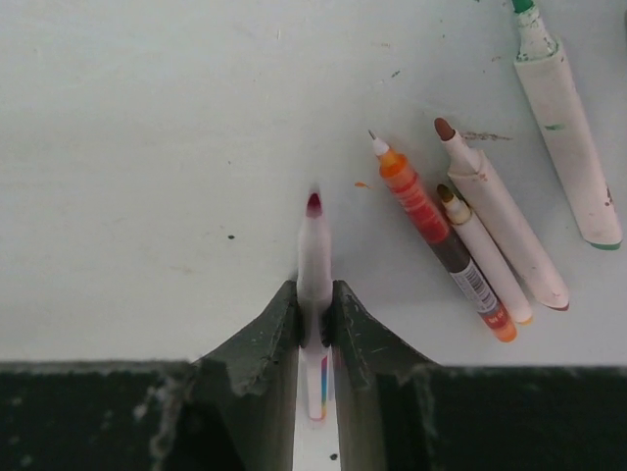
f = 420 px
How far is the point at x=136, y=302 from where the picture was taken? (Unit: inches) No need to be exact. 6
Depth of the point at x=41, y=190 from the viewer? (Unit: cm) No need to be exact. 11
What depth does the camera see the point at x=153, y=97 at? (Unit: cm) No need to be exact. 11
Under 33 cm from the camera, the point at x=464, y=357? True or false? true
